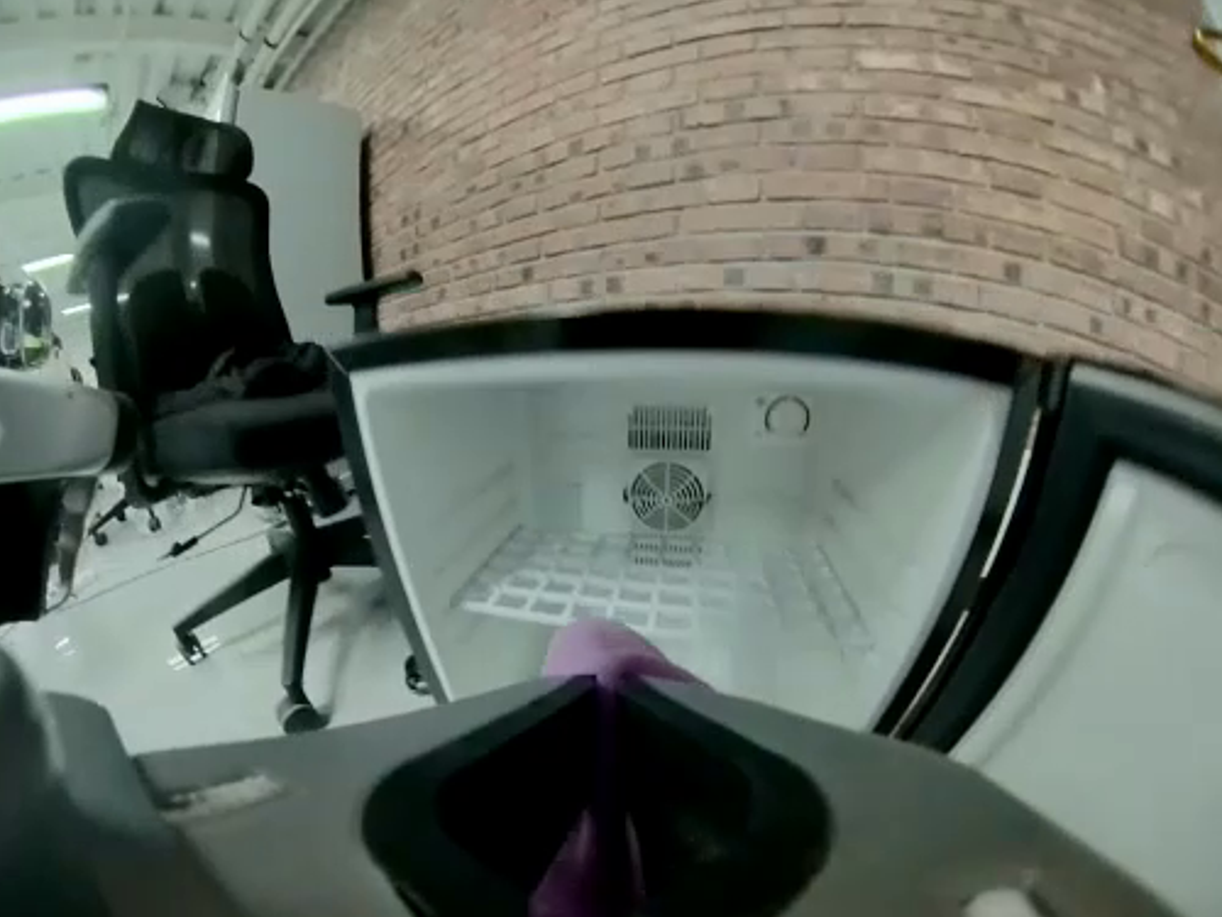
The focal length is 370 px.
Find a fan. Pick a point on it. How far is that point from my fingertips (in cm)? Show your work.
Where the fingertips would meet: pixel (587, 664), depth ≈ 10.7 cm
Fan: pixel (665, 497), depth ≈ 40.6 cm
Forward = object depth - fingertip depth = 40.6 - 10.7 = 29.9 cm
Right of the fingertips ≈ 6.8 cm
Down from the fingertips ≈ -4.5 cm
Distance = sqrt(forward^2 + right^2 + down^2) = sqrt(29.9^2 + 6.8^2 + (-4.5)^2) = 31.0 cm
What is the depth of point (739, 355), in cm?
15.1
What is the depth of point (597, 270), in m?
0.781
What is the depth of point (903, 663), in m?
0.195
